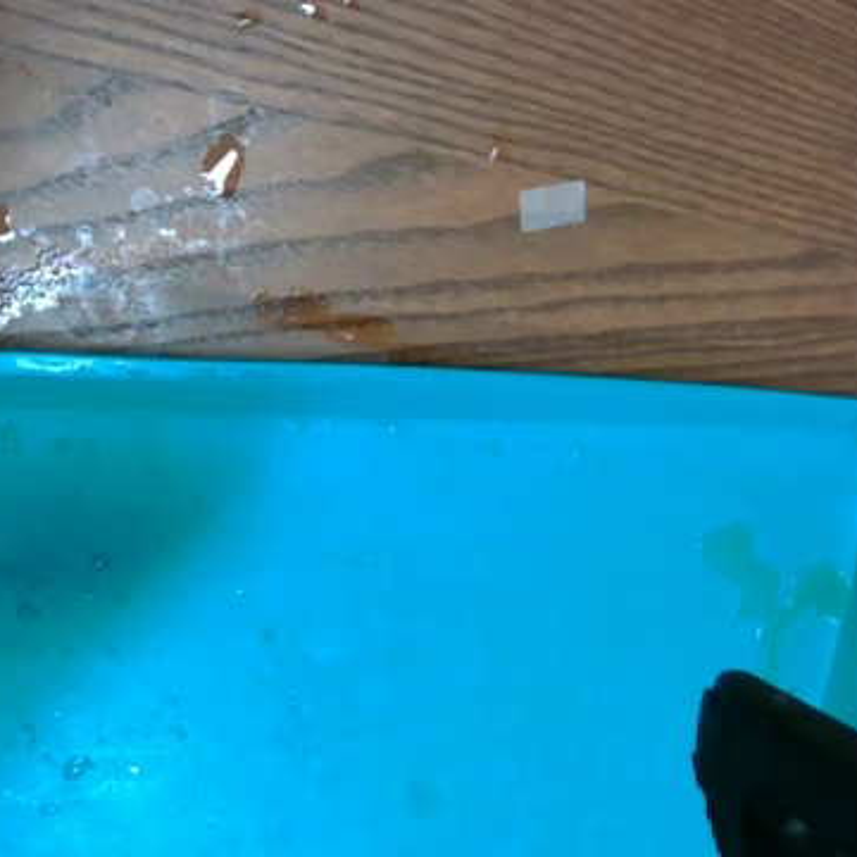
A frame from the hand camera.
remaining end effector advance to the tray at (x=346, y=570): 11cm
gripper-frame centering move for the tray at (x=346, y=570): right 1cm and down 6cm
